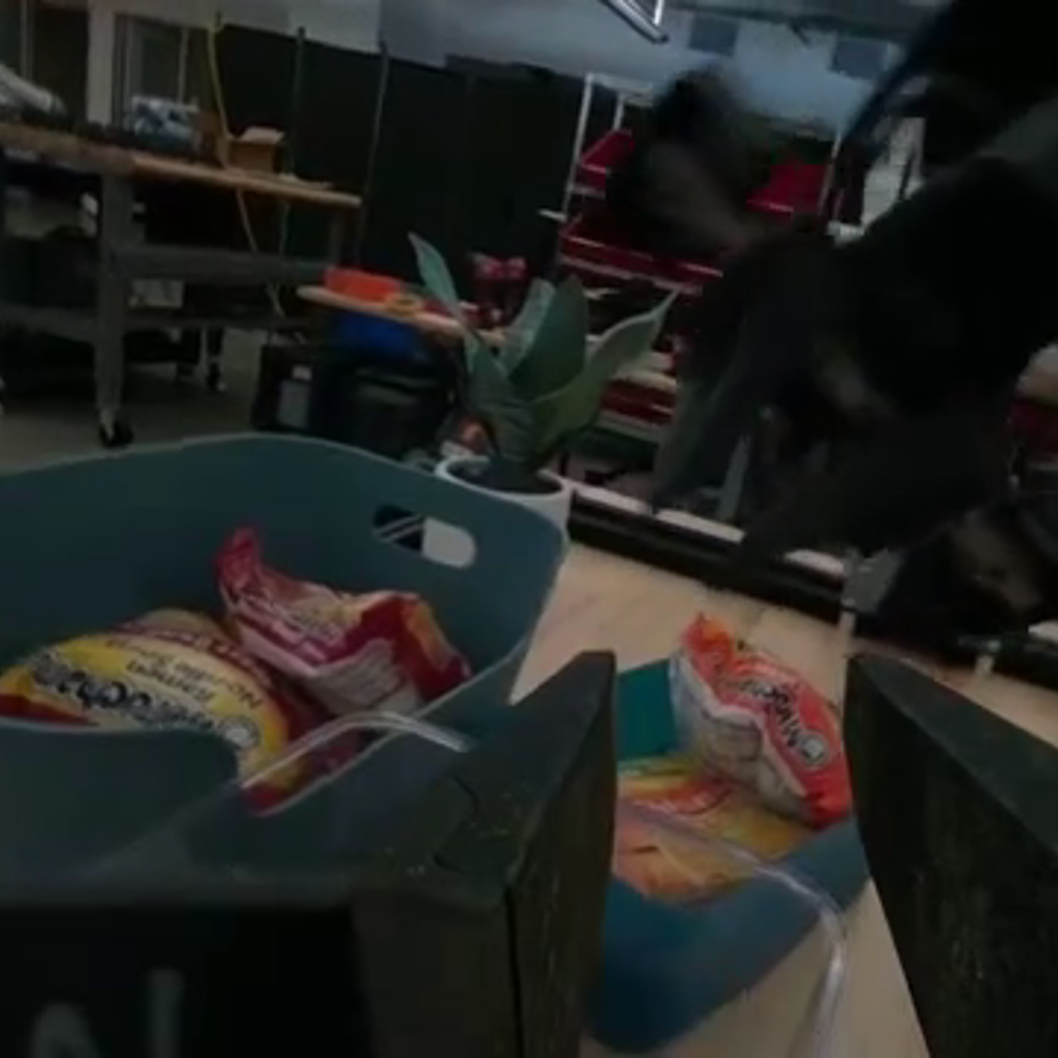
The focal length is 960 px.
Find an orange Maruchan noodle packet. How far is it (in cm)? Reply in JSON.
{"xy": [759, 724], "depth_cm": 39.1}
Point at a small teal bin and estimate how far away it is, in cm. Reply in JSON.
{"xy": [689, 953], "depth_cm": 30.0}
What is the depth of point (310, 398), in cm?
267.0
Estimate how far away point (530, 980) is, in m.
0.06
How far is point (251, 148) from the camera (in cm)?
344.7
